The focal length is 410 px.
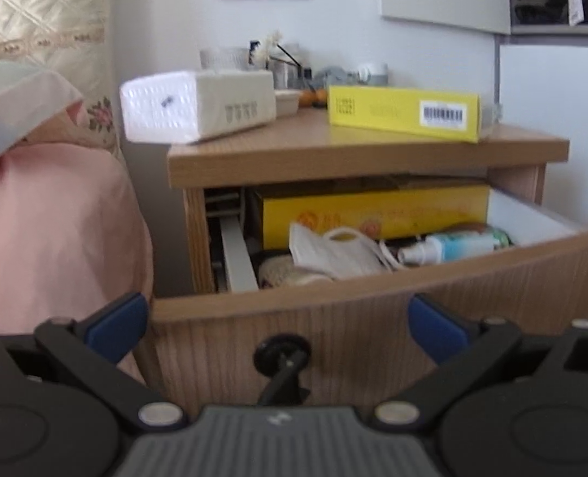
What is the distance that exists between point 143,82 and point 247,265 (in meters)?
0.177

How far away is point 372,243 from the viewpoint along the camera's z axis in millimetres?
375

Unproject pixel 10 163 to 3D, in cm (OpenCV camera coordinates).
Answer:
(-26.1, -6.3, 29.9)

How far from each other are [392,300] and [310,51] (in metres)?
0.659

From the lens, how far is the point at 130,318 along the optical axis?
12.0cm

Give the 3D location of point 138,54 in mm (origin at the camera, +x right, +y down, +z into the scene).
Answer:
(-269, -315, 608)

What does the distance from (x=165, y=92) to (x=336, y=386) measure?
25.9 centimetres

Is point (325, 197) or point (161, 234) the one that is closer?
point (325, 197)

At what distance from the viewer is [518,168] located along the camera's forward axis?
15.85 inches

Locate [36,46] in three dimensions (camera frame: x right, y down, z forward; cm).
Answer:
(-36.6, -26.4, 43.5)

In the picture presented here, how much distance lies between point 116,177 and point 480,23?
2.596 ft

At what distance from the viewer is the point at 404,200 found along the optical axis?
38.9 cm

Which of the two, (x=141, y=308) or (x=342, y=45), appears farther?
(x=342, y=45)

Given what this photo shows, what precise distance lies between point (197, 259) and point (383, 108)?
21.6 centimetres

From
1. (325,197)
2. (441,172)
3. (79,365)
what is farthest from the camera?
(441,172)

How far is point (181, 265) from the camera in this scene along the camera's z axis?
74.6cm

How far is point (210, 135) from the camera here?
311 mm

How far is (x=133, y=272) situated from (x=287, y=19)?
525 millimetres

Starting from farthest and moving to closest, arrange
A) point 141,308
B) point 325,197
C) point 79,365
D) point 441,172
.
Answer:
point 441,172 > point 325,197 > point 141,308 > point 79,365

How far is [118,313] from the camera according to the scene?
0.373 ft

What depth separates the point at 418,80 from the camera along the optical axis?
0.768 meters

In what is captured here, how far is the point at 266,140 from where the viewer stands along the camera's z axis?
31.3 cm

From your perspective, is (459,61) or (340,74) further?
(459,61)
